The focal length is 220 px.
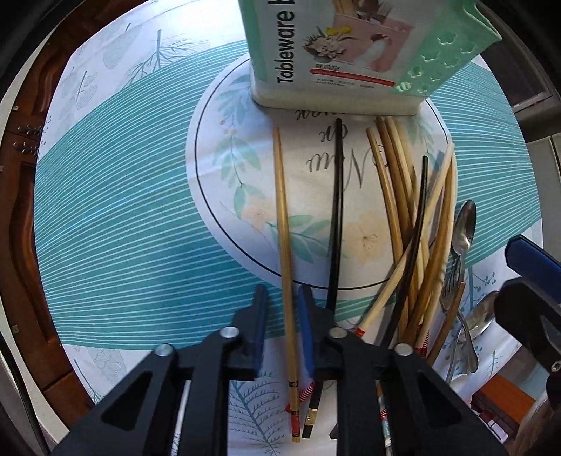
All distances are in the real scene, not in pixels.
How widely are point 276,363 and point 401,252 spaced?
0.111 m

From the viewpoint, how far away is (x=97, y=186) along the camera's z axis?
0.127 m

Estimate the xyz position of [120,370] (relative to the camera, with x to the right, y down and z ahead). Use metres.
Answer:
(-0.148, 0.123, 0.131)

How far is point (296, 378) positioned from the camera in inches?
4.85

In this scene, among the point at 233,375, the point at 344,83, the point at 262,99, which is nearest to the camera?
the point at 233,375

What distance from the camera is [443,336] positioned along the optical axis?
0.380 ft

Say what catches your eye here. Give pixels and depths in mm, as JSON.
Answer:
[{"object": "light bamboo chopstick", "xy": [282, 210], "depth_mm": 124}, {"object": "black chopstick", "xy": [337, 210], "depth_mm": 124}]

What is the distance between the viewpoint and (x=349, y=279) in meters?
0.127

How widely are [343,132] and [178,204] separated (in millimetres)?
117

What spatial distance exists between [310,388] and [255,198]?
137 mm

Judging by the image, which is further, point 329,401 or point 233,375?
point 329,401

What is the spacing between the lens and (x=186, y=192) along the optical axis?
0.127 m

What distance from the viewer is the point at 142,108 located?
4.90 inches

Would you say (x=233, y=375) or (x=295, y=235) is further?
(x=295, y=235)

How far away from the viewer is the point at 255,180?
0.126m

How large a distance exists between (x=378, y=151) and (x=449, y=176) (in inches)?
2.48

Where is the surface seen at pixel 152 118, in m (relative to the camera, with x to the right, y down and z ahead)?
(-0.096, -0.091, 0.125)

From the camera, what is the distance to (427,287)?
11.8 centimetres
